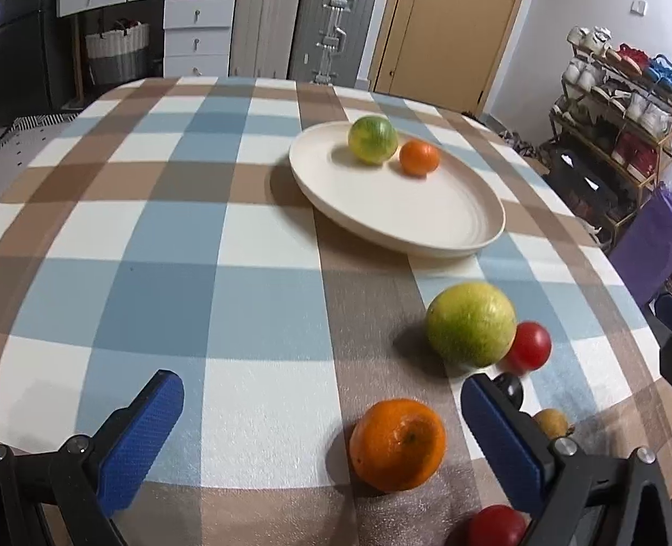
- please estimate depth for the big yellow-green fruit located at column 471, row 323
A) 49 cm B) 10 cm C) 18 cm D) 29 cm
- C)
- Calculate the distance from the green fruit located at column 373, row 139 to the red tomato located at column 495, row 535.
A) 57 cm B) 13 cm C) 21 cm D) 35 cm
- D)
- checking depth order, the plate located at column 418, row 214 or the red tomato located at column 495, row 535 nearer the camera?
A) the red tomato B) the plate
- A)
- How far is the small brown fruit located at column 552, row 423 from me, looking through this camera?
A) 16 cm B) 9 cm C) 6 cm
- A)
